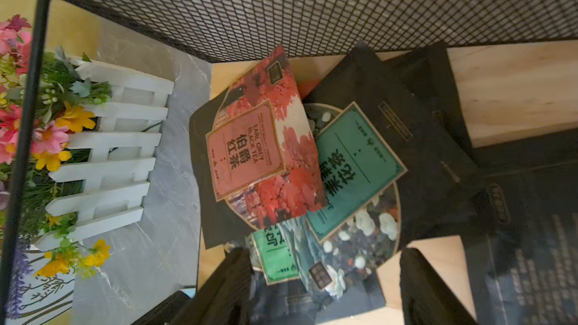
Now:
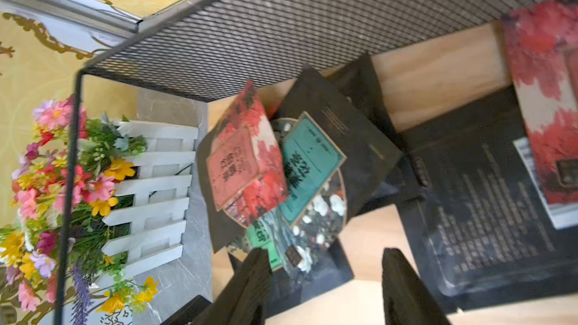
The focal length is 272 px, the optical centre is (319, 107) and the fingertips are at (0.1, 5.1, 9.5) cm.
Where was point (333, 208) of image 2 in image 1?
[382, 229]
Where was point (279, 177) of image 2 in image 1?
[313, 178]
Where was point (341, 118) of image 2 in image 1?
[405, 120]
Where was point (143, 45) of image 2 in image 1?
out of view
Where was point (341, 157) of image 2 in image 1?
[400, 168]
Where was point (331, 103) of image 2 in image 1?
[390, 97]
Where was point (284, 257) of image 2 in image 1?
[306, 274]
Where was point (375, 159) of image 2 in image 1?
[448, 180]
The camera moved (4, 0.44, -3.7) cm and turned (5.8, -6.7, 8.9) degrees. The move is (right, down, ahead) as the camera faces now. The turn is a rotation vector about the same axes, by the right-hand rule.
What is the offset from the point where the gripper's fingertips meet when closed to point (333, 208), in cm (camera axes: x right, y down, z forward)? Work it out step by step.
Match in image 1: (382, 229)
Lens distortion: small
With the camera's turn undone = (382, 229) rotated by (-5.8, 6.7, -8.9) degrees = (443, 254)
Shift in x = 443 - 333 = 110 px
Pixels from centre = 443 - 319 = 124 px
Depth = (focal length · move right - pixels from centre · move ahead) / shift = (272 · 4 - 124 · (-3.7)) / 110 = (1088 - (-458.8)) / 110 = 1546.8 / 110 = 14.1 cm
Right of the camera ≈ 0.7 cm
Down from the camera ≈ 4.9 cm
Offset = (right, down, depth) - fingertips = (0.7, 4.9, 14.1) - (0.1, 5.1, 9.5) = (0.6, -0.2, 4.6) cm
Between the fingers? no
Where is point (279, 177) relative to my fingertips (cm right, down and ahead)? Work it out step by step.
Match in image 1: (313, 178)
Lens distortion: small
With the camera's turn undone = (313, 178) rotated by (-5.8, 6.7, -8.9) degrees = (359, 206)
Shift in x = 359 - 279 = 80 px
Pixels from centre = 359 - 319 = 40 px
Depth = (focal length · move right - pixels from centre · move ahead) / shift = (272 · 4 - 40 · (-3.7)) / 80 = (1088 - (-148)) / 80 = 1236 / 80 = 15.4 cm
Right of the camera ≈ -2.2 cm
Down from the camera ≈ 3.7 cm
Offset = (right, down, depth) - fingertips = (-2.2, 3.7, 15.4) - (0.1, 5.1, 9.5) = (-2.3, -1.4, 5.9) cm
Between the fingers? no
